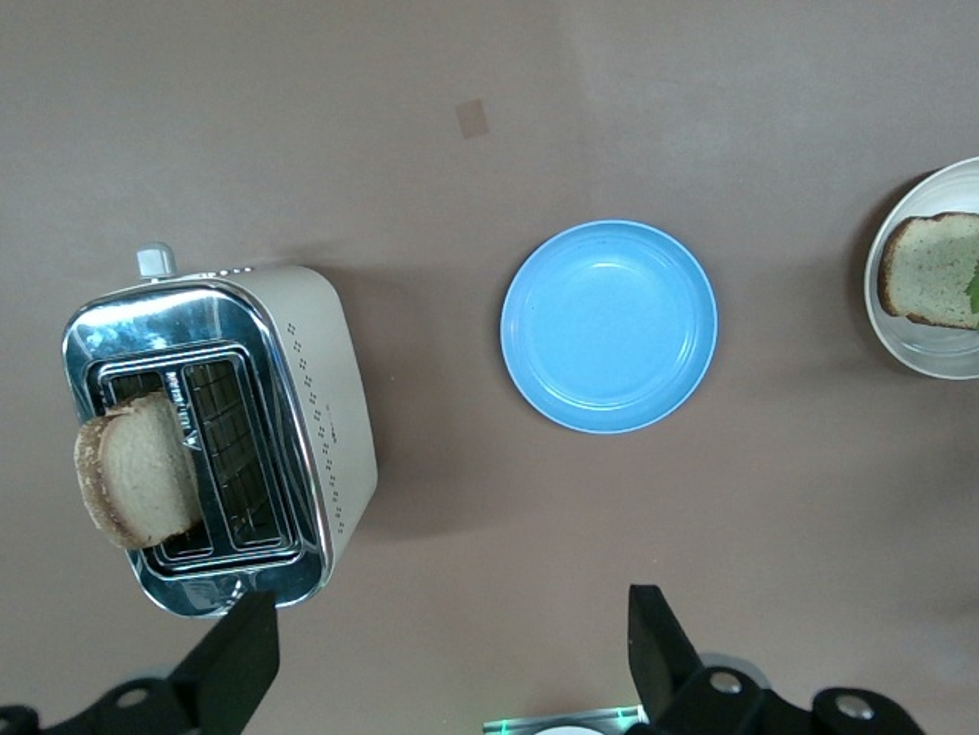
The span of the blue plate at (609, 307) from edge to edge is 19.7 centimeters.
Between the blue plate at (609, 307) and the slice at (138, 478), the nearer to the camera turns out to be the slice.
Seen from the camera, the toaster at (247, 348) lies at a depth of 39.3 centimeters.
